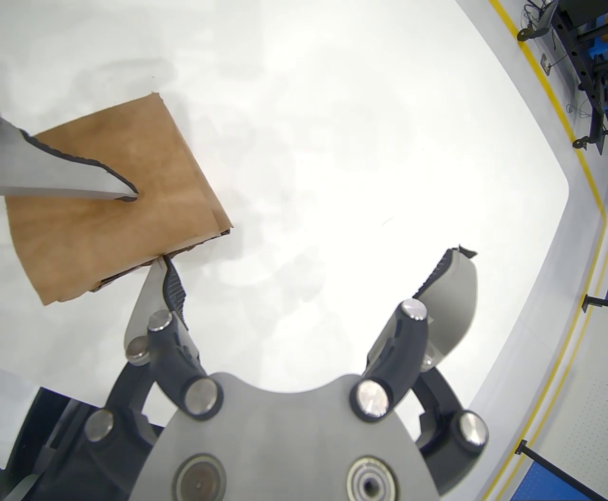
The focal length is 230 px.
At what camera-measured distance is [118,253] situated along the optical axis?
3.98 inches

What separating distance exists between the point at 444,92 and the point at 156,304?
1.202 ft

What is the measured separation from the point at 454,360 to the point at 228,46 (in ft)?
1.63

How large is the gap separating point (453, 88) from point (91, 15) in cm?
37.8

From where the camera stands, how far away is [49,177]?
0.217ft

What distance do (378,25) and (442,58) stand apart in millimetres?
96

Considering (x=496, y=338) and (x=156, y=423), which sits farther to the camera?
(x=496, y=338)

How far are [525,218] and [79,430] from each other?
3.104 ft

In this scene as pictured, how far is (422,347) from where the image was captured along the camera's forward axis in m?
0.07

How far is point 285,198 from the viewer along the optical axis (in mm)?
224

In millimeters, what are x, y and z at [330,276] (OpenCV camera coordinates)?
(42, 37, 251)

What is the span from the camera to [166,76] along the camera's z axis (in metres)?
0.18

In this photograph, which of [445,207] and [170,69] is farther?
[445,207]

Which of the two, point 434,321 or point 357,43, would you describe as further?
point 357,43

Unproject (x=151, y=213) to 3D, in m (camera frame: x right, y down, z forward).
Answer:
(-0.065, -0.014, 0.105)

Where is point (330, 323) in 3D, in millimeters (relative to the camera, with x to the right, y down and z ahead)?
(44, 92, 260)

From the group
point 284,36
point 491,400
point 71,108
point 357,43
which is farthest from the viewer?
point 491,400

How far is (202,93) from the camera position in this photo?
189mm

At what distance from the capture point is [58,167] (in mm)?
68

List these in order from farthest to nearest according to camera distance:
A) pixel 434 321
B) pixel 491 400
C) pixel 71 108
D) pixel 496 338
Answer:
pixel 491 400 → pixel 496 338 → pixel 71 108 → pixel 434 321

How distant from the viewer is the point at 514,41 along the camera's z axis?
3.787 feet

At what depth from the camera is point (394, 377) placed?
0.06m

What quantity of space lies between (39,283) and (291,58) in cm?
24.8
